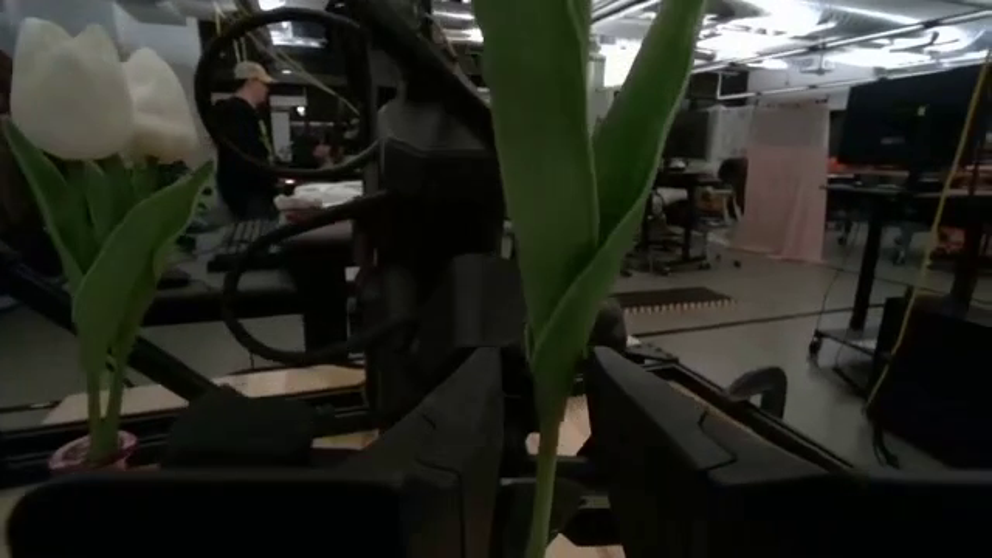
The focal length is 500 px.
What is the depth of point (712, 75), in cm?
524.2
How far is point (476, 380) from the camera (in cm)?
8.5
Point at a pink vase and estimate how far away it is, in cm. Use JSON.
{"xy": [70, 459], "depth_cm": 23.8}
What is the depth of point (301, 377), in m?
0.608
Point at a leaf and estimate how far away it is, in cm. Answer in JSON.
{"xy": [535, 56], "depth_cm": 8.8}
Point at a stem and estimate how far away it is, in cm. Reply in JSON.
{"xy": [549, 431], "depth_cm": 11.2}
